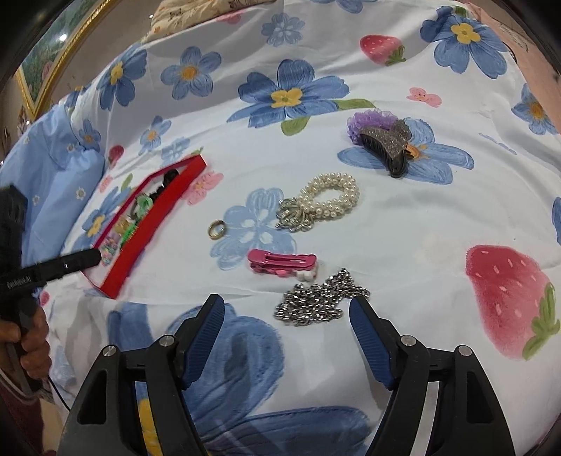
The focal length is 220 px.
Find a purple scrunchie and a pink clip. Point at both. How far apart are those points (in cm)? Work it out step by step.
Purple scrunchie: pixel (368, 118), depth ≈ 25.1 cm
Pink clip: pixel (281, 261), depth ≈ 17.5 cm
Gap in the image plane ≈ 22.3 cm
Depth gap = 25.1 - 17.5 = 7.6 cm
Distance = √(gap in the image plane² + depth gap²) = √(22.3² + 7.6²) = 23.6 cm
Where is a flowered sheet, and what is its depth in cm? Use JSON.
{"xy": [403, 245], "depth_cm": 15.4}
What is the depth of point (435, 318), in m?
0.106
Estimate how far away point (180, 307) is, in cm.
16.3
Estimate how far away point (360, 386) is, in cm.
9.5
